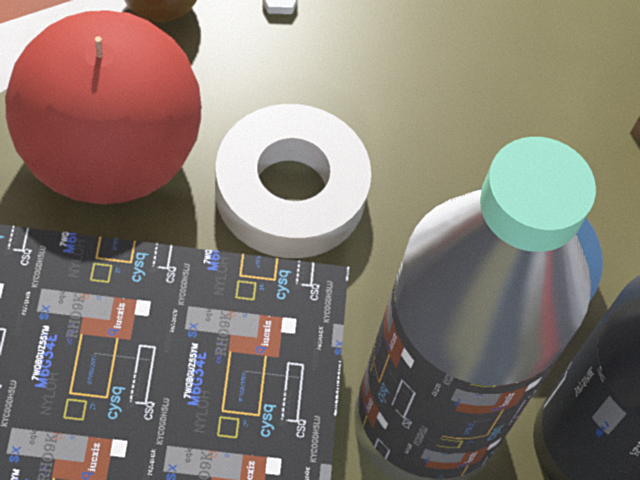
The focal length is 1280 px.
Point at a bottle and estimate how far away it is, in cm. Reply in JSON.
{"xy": [478, 315], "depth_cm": 38.2}
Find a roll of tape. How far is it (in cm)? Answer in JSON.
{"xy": [279, 216], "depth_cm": 53.8}
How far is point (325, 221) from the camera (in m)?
0.539
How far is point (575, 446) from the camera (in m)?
0.480
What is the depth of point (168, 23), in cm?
60.3
